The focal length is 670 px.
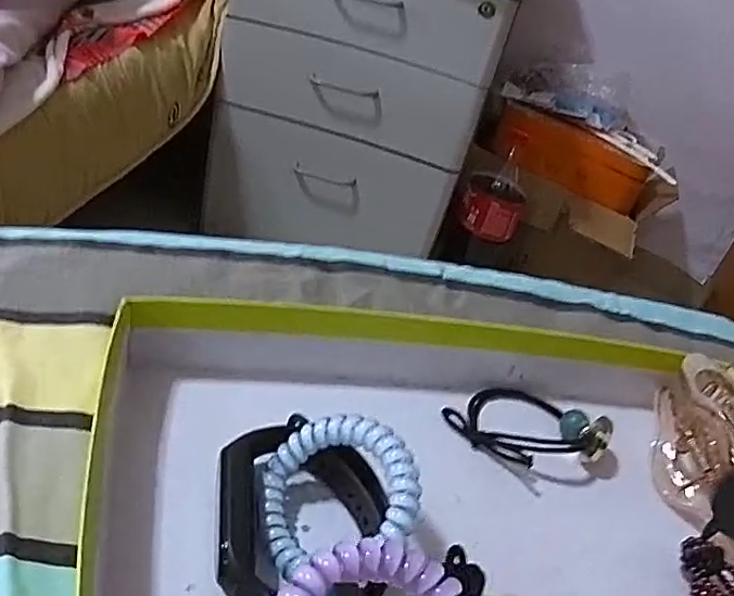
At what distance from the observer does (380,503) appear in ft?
0.648

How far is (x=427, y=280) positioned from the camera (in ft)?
1.073

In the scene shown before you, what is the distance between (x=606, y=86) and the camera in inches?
47.69

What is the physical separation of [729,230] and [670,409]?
1.294 m

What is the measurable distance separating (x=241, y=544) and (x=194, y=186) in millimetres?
1085

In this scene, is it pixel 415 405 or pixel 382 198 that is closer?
pixel 415 405

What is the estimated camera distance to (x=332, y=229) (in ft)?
3.557

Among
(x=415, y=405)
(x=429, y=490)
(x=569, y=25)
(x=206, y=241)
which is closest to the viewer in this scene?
(x=429, y=490)

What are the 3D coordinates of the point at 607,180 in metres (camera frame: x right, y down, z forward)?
(0.434, -0.225, 1.148)

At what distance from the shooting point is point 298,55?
92.2 centimetres

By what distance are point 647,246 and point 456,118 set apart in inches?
28.56

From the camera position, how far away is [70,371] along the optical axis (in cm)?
22.8

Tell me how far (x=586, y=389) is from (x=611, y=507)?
0.059 m

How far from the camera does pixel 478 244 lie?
1.139 m

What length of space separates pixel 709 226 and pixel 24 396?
1.465 m

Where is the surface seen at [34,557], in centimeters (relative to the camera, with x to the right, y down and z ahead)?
(-9.9, 7.4, 16.9)

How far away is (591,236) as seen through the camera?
1138mm

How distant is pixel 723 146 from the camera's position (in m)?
1.258

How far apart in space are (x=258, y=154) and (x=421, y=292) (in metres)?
0.770

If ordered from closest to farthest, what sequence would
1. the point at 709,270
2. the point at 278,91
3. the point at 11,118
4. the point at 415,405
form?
1. the point at 415,405
2. the point at 11,118
3. the point at 278,91
4. the point at 709,270

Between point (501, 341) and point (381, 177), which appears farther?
point (381, 177)

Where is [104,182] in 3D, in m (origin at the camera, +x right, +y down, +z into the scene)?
(-0.331, -0.159, 0.811)
